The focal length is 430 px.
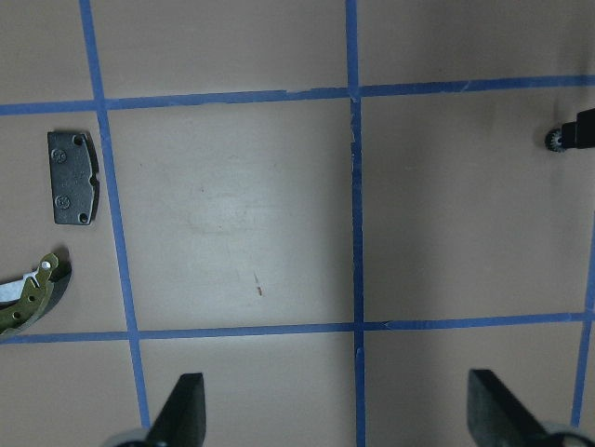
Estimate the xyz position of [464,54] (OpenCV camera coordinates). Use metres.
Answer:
(0.150, -0.155, 0.393)

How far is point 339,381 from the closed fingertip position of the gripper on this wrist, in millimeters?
334

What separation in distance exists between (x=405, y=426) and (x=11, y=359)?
44.2 centimetres

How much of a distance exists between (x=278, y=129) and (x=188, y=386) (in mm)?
310

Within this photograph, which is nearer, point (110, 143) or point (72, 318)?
point (110, 143)

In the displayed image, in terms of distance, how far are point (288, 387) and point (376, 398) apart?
9.7 cm

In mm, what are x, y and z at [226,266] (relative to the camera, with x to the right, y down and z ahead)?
(-75, 43, 442)

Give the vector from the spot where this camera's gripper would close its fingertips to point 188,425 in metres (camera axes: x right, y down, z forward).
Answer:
(-0.045, 0.001, -0.035)

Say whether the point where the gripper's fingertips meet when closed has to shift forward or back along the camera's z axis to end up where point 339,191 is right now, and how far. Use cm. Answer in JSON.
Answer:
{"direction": "forward", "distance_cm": 26.3}

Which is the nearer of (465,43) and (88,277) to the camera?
(465,43)

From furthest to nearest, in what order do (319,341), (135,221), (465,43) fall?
(319,341) > (135,221) > (465,43)

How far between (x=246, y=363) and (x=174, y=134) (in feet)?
0.823

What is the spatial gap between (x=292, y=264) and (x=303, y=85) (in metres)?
0.176

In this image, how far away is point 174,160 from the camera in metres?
0.417

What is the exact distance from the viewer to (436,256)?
1.438 ft

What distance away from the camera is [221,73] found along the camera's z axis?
1.305 ft

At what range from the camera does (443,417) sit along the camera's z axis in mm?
483

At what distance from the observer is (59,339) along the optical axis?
0.463 m

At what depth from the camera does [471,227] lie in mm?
431

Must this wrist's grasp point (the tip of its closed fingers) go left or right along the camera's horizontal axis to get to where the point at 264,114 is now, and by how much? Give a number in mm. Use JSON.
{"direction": "left", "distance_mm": 46}

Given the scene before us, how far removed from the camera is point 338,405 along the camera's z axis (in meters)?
0.479

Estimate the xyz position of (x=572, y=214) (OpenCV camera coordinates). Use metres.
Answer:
(0.270, -0.010, 0.427)

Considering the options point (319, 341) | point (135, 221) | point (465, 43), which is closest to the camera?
point (465, 43)

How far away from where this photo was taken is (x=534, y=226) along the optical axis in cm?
43.0

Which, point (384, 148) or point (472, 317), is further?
point (472, 317)

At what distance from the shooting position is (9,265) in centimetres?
44.3

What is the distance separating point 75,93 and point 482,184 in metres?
0.397
